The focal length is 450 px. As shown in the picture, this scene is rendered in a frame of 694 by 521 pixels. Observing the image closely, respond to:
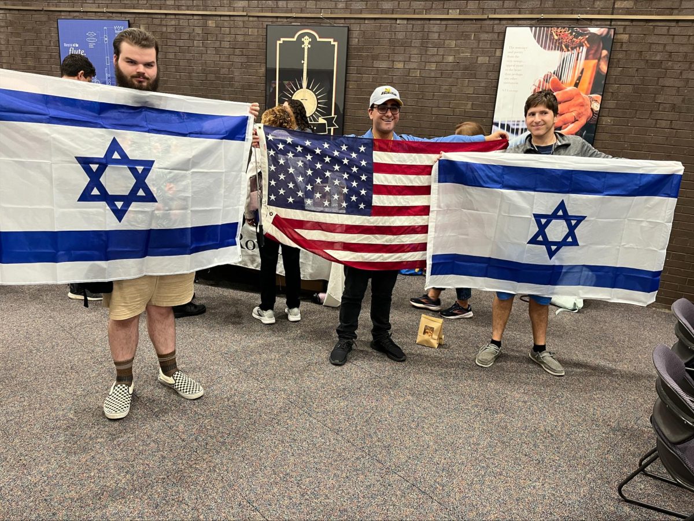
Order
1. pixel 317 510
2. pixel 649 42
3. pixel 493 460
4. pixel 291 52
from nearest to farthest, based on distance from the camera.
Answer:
pixel 317 510 < pixel 493 460 < pixel 649 42 < pixel 291 52

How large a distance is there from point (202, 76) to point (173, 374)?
13.0 ft

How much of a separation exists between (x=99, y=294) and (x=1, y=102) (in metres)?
2.27

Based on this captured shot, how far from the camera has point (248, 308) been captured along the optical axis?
3.59m

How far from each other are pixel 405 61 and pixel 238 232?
3190 millimetres

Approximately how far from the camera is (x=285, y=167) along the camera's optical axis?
2.62 m

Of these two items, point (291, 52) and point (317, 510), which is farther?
point (291, 52)

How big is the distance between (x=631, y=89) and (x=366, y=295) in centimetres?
308

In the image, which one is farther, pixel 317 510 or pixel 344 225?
pixel 344 225

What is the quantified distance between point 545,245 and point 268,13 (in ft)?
12.8

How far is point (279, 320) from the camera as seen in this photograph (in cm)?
339

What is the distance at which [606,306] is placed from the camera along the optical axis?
4.18 meters

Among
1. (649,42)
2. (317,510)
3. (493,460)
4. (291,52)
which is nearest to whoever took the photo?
(317,510)

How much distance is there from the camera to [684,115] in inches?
159

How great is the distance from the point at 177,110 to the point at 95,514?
163 centimetres

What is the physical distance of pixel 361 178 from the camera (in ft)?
8.55

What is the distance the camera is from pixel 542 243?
257 centimetres

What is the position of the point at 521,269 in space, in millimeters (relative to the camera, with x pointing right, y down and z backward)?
(1010, 50, -2609)

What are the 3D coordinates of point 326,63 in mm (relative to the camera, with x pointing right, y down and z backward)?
(-219, -2104, -4805)

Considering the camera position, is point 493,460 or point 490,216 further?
point 490,216

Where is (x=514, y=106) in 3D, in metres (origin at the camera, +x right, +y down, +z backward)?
(1.67, -1.54, -4.48)

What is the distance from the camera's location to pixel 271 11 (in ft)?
15.8

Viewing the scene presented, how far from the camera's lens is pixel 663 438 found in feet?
4.92
